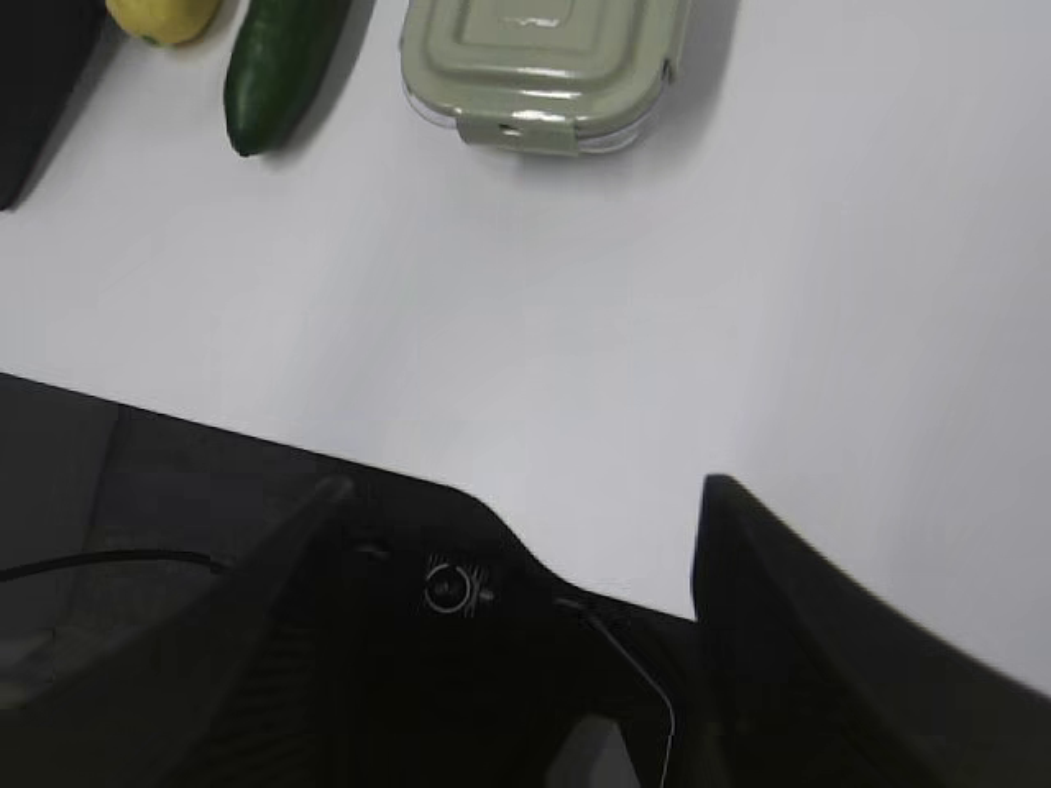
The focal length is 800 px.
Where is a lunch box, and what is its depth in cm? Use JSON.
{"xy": [536, 66], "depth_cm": 28.7}
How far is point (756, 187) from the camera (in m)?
0.32
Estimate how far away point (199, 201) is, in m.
0.38
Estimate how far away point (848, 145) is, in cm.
31.8
